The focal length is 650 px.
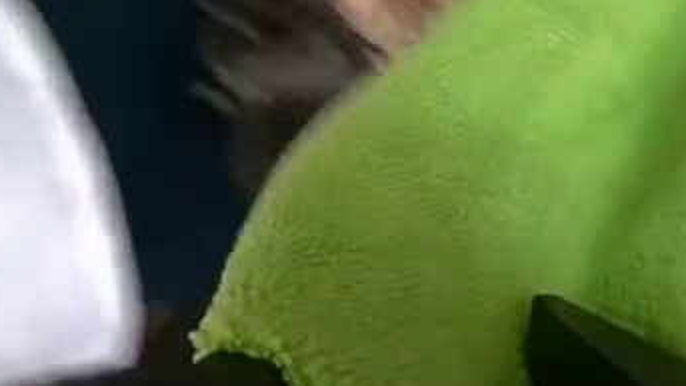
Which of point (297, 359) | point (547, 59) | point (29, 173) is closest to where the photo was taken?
point (297, 359)

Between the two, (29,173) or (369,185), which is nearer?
(369,185)

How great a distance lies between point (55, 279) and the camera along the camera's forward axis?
1.689 feet

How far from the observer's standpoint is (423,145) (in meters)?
0.111

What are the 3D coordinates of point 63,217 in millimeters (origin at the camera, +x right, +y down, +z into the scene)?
(-219, 19, 517)

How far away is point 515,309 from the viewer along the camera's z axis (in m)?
0.105

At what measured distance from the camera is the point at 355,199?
4.09 inches

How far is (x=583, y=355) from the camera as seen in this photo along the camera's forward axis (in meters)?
0.083

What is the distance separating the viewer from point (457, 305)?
0.336ft

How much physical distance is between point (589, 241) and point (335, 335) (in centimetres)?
5.2

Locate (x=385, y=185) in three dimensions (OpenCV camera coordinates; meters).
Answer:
(0.007, -0.001, 0.106)

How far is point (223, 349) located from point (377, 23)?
0.263m

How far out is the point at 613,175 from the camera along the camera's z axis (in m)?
0.120

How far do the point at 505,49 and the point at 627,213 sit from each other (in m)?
0.038

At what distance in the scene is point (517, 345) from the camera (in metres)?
0.102

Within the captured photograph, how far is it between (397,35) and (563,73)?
203mm

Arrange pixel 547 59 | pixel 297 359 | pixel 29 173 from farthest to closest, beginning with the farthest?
pixel 29 173
pixel 547 59
pixel 297 359

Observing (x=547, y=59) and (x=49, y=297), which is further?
(x=49, y=297)

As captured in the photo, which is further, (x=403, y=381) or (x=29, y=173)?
(x=29, y=173)

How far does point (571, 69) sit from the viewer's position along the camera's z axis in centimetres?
12.1

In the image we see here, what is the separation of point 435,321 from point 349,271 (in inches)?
0.62

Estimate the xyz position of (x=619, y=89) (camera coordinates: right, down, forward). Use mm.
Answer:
(53, -20, 123)

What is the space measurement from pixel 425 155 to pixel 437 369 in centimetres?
3.6
